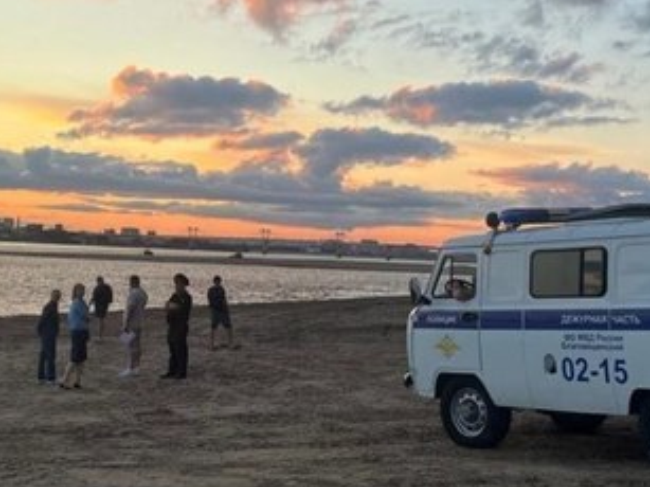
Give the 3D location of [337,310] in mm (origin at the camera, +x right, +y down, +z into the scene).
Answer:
(591, 2787, 46407)

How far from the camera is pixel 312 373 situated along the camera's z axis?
22.9 metres

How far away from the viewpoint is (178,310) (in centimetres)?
2184

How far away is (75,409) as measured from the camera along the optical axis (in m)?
17.8

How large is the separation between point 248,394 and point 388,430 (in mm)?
5129

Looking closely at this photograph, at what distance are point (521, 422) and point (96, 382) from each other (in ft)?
30.8

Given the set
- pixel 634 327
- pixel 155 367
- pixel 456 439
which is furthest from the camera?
pixel 155 367

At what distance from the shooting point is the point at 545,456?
1266cm

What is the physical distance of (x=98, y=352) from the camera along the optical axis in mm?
28555

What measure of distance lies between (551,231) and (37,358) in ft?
56.6

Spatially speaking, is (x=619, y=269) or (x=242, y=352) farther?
(x=242, y=352)

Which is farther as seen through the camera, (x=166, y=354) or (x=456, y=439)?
(x=166, y=354)

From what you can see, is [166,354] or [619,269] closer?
[619,269]

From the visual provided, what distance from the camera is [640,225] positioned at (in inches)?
451

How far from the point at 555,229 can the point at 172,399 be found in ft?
29.0

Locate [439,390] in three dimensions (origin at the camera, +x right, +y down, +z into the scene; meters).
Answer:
(1.43, 1.82, 13.67)

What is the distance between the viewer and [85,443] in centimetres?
1440

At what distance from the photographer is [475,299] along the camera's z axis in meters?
13.1

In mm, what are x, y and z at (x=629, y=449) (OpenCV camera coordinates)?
(3628, 2459, 12914)

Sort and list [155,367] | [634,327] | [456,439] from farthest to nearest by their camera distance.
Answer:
[155,367]
[456,439]
[634,327]

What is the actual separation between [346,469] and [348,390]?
300 inches

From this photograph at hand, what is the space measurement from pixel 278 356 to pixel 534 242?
49.6ft

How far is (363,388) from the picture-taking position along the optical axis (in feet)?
65.5
